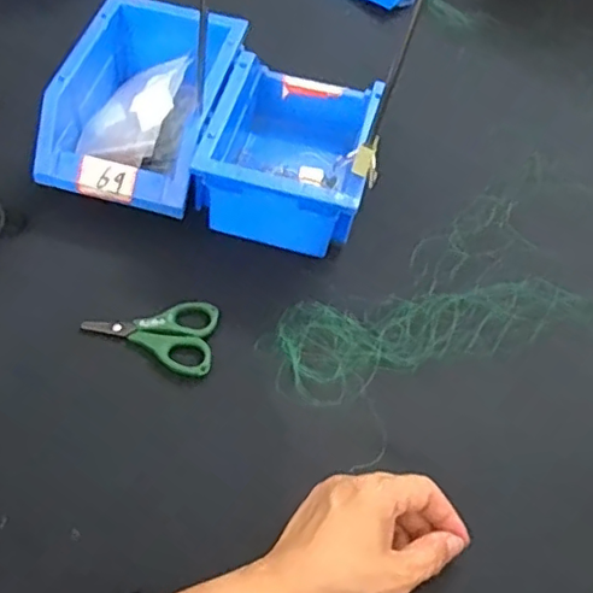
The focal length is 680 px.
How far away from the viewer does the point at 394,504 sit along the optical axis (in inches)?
15.23

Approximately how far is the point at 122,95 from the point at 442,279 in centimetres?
31.7

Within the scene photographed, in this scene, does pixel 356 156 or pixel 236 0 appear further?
pixel 236 0

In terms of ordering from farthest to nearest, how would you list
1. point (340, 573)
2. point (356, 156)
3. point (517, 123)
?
point (517, 123) > point (356, 156) > point (340, 573)

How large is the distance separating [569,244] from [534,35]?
0.288 m

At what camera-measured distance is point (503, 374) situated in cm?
52.7

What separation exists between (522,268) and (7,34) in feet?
1.894

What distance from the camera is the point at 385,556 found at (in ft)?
1.209

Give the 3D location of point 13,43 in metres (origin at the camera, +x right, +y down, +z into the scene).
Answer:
(-0.304, -0.272, 0.724)

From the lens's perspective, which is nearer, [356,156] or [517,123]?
[356,156]

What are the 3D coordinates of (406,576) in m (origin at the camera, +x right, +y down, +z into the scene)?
(0.059, 0.152, 0.371)

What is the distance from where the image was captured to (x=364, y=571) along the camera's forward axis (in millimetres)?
362

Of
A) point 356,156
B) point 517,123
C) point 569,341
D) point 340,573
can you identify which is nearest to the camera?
point 340,573

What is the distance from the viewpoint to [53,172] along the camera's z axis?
527 mm

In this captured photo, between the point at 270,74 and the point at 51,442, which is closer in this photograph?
the point at 51,442

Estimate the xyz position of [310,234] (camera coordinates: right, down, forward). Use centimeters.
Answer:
(1.0, -4.8, 54.5)

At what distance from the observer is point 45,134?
0.516m

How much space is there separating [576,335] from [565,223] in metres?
0.112

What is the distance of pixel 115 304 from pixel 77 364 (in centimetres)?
6.0

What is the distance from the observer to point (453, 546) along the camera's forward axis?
1.347 feet

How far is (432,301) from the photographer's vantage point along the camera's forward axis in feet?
1.778

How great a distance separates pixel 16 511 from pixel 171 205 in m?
0.249

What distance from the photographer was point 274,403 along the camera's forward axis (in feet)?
1.561
